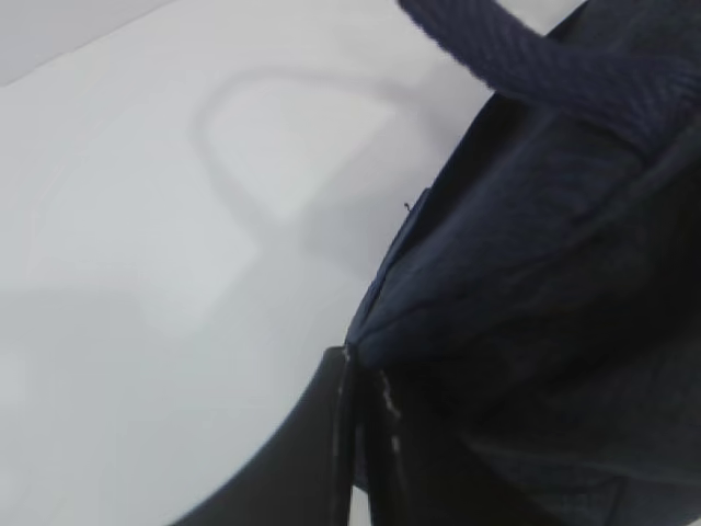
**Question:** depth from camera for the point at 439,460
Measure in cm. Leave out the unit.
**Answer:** 8.0

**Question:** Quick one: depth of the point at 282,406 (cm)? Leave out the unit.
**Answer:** 22.9

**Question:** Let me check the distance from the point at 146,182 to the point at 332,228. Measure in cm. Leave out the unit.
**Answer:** 12.1

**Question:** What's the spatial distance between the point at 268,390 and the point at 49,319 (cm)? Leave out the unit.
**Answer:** 12.7

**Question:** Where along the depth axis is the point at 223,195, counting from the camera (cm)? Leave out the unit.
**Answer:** 29.8

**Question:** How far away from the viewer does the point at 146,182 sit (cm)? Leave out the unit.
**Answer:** 31.5

